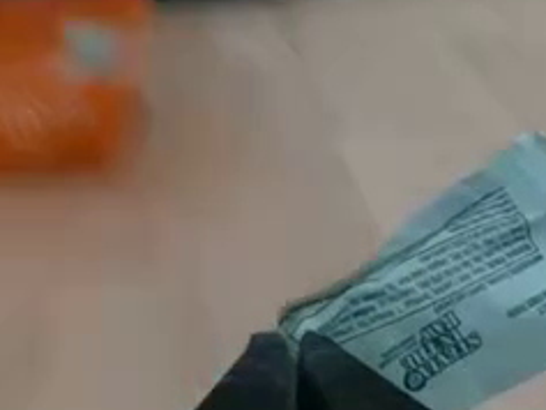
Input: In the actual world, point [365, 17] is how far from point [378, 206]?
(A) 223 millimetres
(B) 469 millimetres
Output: A
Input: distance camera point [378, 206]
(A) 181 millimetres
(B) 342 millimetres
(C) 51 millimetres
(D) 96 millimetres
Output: B
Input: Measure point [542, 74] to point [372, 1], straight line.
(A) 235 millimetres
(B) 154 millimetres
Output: B
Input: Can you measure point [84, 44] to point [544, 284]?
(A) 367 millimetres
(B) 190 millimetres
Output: A
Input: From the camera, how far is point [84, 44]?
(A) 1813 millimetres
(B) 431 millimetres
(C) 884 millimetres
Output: B
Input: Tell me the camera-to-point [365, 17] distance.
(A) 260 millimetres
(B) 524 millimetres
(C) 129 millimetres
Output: B
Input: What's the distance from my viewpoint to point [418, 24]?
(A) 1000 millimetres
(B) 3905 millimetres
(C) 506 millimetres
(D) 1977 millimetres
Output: C
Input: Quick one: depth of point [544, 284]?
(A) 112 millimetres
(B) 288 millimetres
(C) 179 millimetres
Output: A
